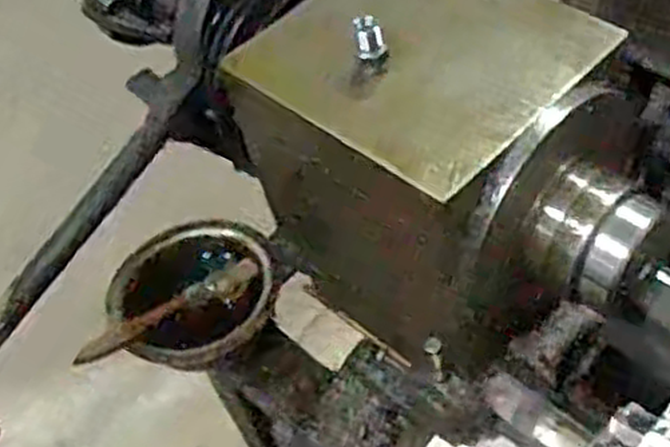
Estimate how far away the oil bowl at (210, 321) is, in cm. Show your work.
Opposite edges: (105, 295), (278, 294)
Real span parallel to the image plane ~ 13.7 cm
Apparent span = sqrt((278 - 105)**2 + (295 - 294)**2) = 173 px
Focal length ~ 870 px
Depth = focal length * real span / apparent span = 870 * 13.7 / 173 = 68.9 cm
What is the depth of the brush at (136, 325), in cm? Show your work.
Opposite edges: (71, 364), (259, 265)
Real span parallel to the image plane ~ 16.4 cm
Apparent span = sqrt((259 - 71)**2 + (364 - 265)**2) = 212 px
Depth = focal length * real span / apparent span = 870 * 16.4 / 212 = 67.3 cm
